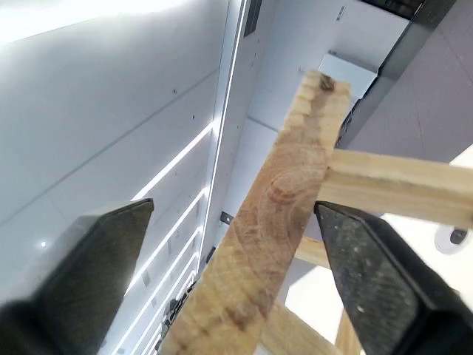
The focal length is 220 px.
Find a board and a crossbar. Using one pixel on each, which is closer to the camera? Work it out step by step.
Board: at (273, 222), depth ≈ 9.5 cm
Crossbar: at (400, 185), depth ≈ 12.0 cm
Comparison: 9.5 < 12.0
Answer: board
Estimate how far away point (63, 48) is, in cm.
154.4
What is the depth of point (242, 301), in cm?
8.0
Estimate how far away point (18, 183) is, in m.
1.671
